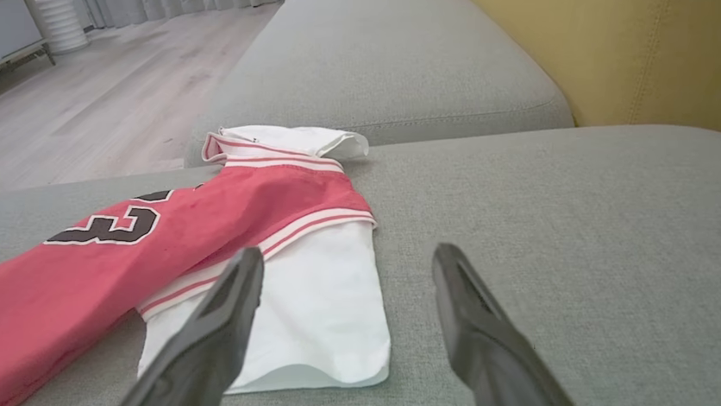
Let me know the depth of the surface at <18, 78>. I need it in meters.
2.493 meters from the camera.
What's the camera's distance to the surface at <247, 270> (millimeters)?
I'd say 95 millimeters.
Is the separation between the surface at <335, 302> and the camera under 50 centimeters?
Yes.
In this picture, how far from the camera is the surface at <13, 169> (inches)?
Close to 55.5 inches.
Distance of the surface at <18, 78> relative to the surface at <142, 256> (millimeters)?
It comes to 3091 millimeters.
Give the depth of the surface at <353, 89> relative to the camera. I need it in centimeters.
The surface at <353, 89> sits about 61.5 centimeters away.
